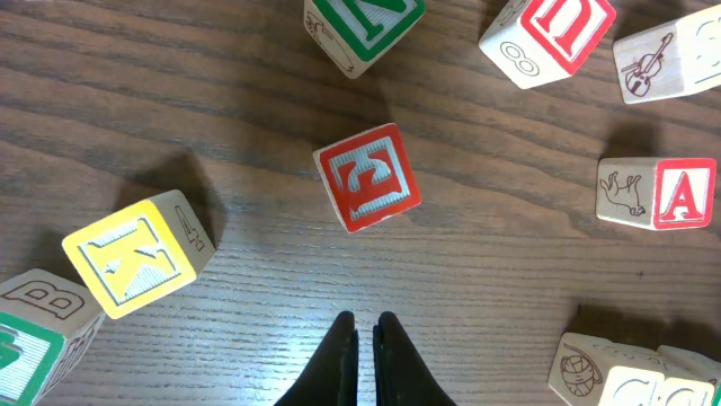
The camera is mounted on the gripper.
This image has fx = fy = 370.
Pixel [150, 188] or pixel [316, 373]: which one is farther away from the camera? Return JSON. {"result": "pixel [150, 188]"}
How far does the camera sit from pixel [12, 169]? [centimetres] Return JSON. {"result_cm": 13.1}
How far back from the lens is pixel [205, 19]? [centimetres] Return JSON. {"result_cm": 13.6}
